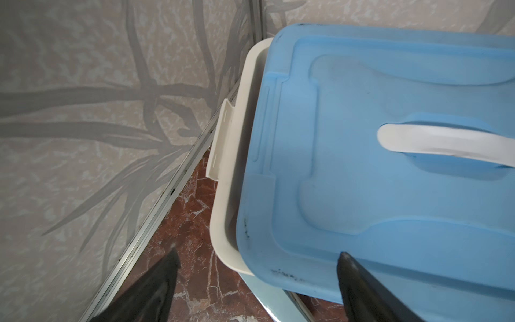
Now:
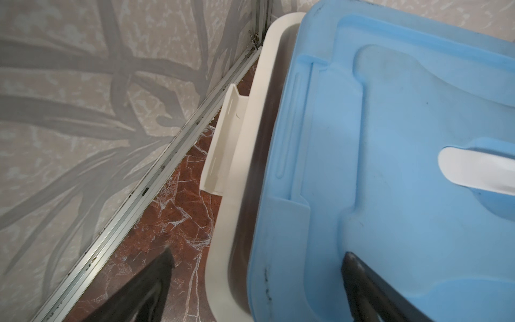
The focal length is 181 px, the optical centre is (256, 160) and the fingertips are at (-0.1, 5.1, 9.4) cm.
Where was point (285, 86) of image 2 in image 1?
[258, 97]
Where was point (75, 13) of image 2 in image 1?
[119, 62]
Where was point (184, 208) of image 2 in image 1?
[203, 200]
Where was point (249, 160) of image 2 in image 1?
[236, 153]
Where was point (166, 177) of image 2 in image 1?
[187, 177]
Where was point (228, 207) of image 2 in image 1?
[223, 185]
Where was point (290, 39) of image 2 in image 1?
[264, 60]
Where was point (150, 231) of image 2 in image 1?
[177, 220]
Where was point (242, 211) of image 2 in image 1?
[233, 189]
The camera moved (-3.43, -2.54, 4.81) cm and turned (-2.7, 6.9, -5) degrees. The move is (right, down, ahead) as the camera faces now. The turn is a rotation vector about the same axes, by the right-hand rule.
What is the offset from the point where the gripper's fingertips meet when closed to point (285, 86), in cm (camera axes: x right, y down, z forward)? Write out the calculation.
Match in image 1: (258, 97)
Lens distortion: small
Corrected for the turn = (258, 97) rotated by (2.7, -6.9, 5) degrees = (242, 86)
Disparity in x = 242 - 285 = -43 px
Pixels from centre = 242 - 256 = -14 px
Depth = (focal length · move right - pixels from centre · move ahead) / disparity = (181 · (-3.43) - (-14) · 4.81) / (-43) = (-620.83 - (-67.34)) / (-43) = -553.49 / (-43) = 12.9 cm
Right of the camera ≈ 2.1 cm
Down from the camera ≈ -5.0 cm
From the fingertips = (right, down, depth) - fingertips = (2.1, -5.0, 12.9) - (-0.1, 5.1, 9.4) = (2.2, -10.1, 3.5) cm
If I closed now, would that point be between the fingertips? no
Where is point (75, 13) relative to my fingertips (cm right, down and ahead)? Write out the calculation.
Match in image 1: (119, 62)
Lens distortion: small
Corrected for the turn = (119, 62) rotated by (2.7, -6.9, 5) degrees = (87, 25)
Disparity in x = 87 - 75 = 12 px
Pixels from centre = 87 - 256 = -169 px
Depth = (focal length · move right - pixels from centre · move ahead) / disparity = (181 · (-3.43) - (-169) · 4.81) / 12 = (-620.83 - (-812.89)) / 12 = 192.06 / 12 = 16.0 cm
Right of the camera ≈ -16.1 cm
Down from the camera ≈ -12.2 cm
From the fingertips = (right, down, depth) - fingertips = (-16.1, -12.2, 16.0) - (-0.1, 5.1, 9.4) = (-16.0, -17.3, 6.6) cm
If I closed now, would that point be between the fingertips? no
